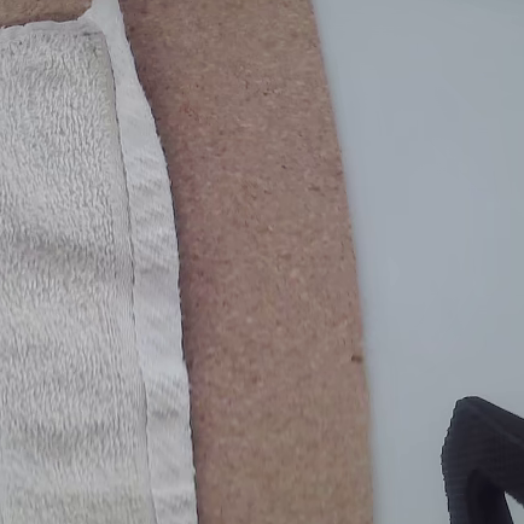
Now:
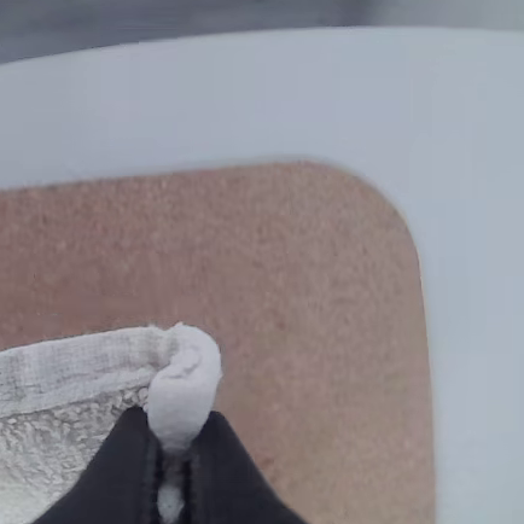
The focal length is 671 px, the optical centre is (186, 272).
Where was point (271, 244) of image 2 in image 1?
out of view
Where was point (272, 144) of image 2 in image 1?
out of view
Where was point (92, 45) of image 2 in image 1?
out of view
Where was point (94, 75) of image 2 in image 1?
out of view
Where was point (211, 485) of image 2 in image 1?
on the gripper
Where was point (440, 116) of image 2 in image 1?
out of view
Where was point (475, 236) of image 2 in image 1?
out of view
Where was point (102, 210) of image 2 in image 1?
out of view
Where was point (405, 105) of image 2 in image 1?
out of view
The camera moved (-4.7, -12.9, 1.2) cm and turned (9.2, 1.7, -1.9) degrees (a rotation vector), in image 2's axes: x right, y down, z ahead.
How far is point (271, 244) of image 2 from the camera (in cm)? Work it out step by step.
In image 1: out of view, so can't triangulate
Depth by eye ≈ 22.7 cm
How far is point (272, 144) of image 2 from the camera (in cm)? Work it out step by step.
In image 1: out of view, so can't triangulate
Depth by eye ≈ 23.7 cm
